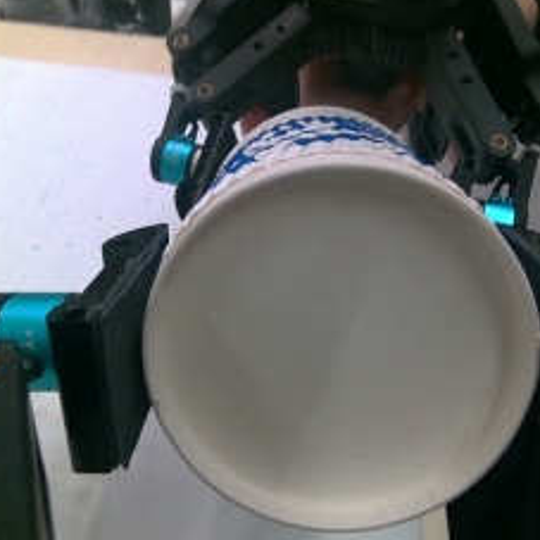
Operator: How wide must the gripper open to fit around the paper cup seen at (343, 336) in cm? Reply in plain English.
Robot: 5.8cm, roughly.
